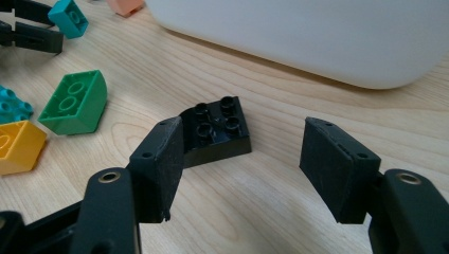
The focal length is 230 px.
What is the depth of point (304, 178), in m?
0.126
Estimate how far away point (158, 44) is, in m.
0.231
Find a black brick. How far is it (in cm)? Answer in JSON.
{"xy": [215, 129], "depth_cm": 13.3}
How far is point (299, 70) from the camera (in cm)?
17.5
